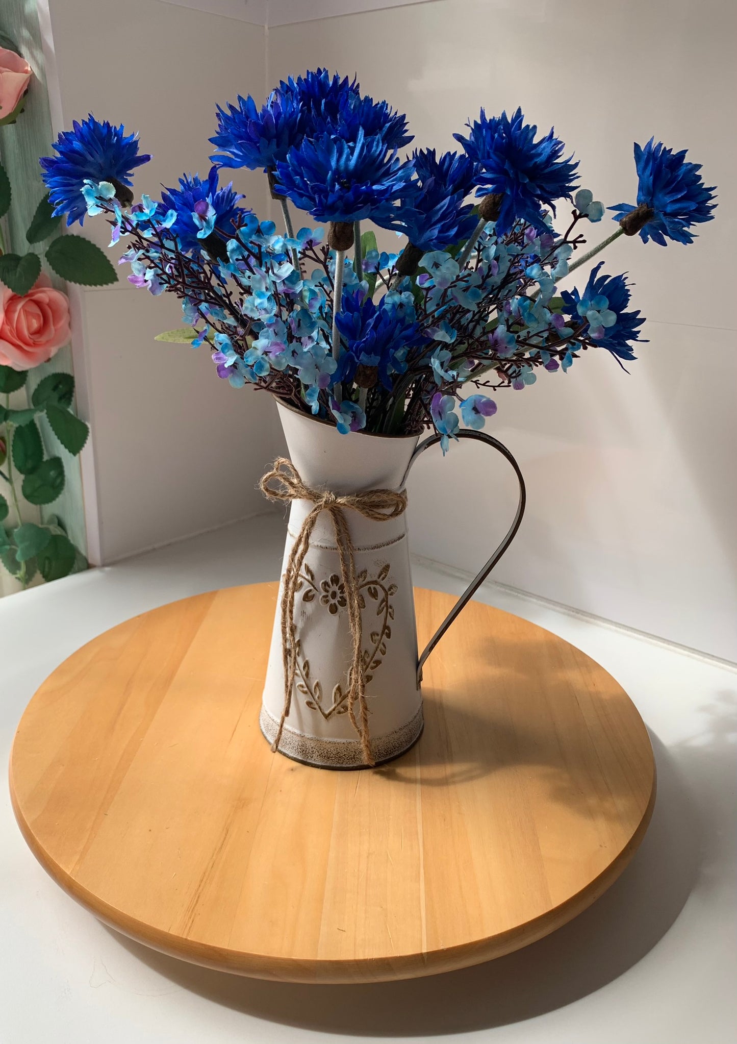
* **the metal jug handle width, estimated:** 0.08 m
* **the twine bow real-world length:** 0.19 m
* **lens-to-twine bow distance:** 0.78 m
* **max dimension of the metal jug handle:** 0.16 m
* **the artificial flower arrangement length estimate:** 0.35 m
